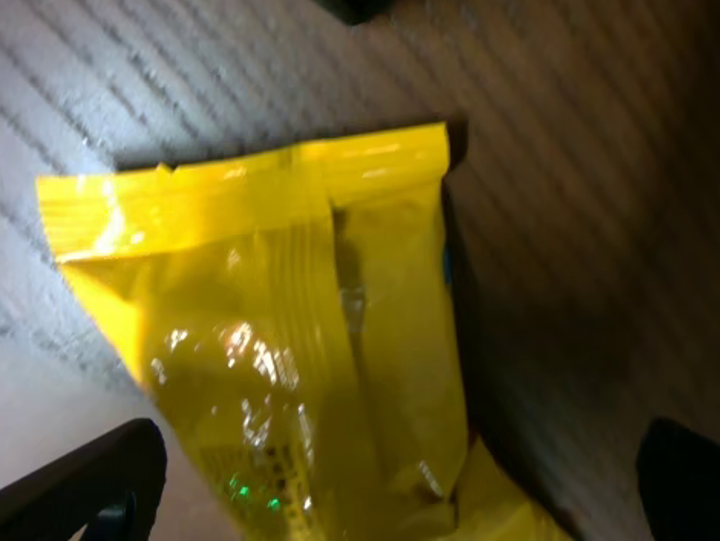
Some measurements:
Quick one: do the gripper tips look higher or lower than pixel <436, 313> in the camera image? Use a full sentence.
The gripper tips are lower in the camera image.
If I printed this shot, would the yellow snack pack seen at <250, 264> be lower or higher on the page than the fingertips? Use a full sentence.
In the shot, the yellow snack pack seen at <250, 264> appears higher than the fingertips.
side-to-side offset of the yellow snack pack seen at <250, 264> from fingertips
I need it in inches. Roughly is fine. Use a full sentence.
The arm's lateral step to align the jaws with the yellow snack pack seen at <250, 264> is 1 in to the left.
